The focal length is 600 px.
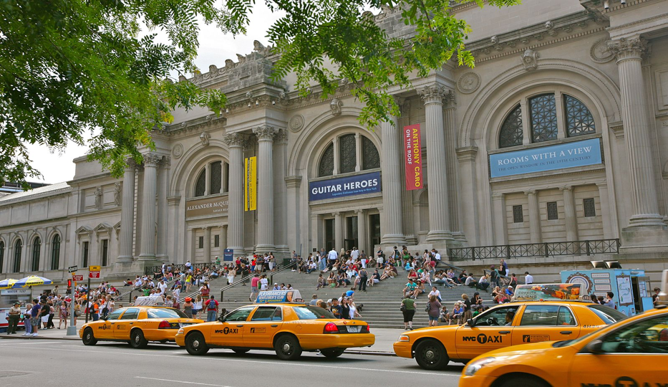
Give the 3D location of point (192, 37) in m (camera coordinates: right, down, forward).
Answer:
(-3.12, -3.44, 13.23)

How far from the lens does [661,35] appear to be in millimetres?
26359

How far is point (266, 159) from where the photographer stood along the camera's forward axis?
39438mm

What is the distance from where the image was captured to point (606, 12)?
26.7 metres

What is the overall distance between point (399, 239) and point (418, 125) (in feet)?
20.8

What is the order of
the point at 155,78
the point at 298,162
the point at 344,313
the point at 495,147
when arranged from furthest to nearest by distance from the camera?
the point at 298,162, the point at 495,147, the point at 344,313, the point at 155,78

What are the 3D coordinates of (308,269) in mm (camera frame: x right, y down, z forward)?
(-1406, 4277, 33594)

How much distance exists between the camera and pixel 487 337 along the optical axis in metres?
11.5

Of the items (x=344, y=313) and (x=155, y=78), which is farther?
(x=344, y=313)

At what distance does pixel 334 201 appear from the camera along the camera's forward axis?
38250 mm

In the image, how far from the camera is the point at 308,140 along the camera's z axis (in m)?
40.0

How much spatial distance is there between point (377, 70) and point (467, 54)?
7.13ft

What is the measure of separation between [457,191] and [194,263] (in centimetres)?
2230

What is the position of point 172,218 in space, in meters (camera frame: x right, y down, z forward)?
(-12.68, 1.94, 46.94)

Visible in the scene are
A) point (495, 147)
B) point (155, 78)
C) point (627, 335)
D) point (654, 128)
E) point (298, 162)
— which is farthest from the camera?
point (298, 162)

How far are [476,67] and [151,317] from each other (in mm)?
22354

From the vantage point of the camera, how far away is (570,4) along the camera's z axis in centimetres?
3020

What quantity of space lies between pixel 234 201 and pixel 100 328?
2150 cm

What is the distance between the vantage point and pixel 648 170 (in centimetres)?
2541

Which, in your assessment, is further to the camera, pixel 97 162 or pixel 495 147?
pixel 97 162

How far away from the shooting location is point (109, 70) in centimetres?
1008

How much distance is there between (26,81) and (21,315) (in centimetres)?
2634
